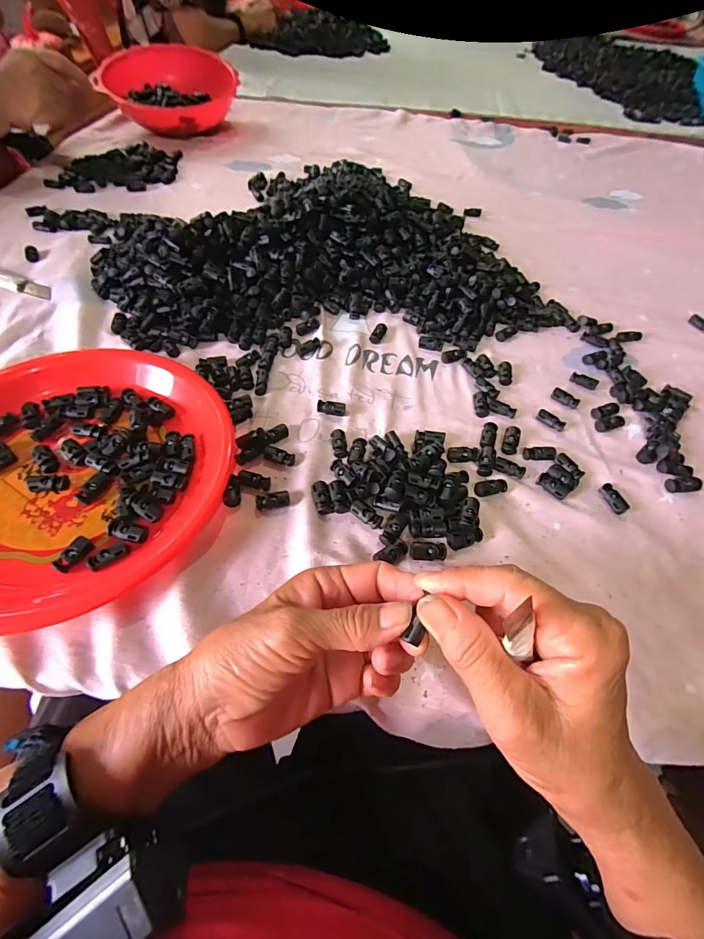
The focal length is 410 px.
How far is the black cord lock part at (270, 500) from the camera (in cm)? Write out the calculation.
Edges: (255, 503), (290, 498)
Real span ≈ 2.9 cm
Apparent span = √((290 − 255)² + (503 − 498)²) = 35 px
Depth = focal length × real span / apparent span = 410 × 2.9 / 35 = 34.0 cm
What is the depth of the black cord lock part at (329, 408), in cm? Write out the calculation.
Edges: (316, 406), (346, 410)
Real span ≈ 2.9 cm
Apparent span = √((346 − 316)² + (410 − 406)²) = 30 px
Depth = focal length × real span / apparent span = 410 × 2.9 / 30 = 39.6 cm
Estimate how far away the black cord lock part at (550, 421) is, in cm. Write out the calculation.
Edges: (537, 412), (564, 429)
Real span ≈ 3.1 cm
Apparent span = √((564 − 537)² + (429 − 412)²) = 32 px
Depth = focal length × real span / apparent span = 410 × 3.1 / 32 = 39.7 cm
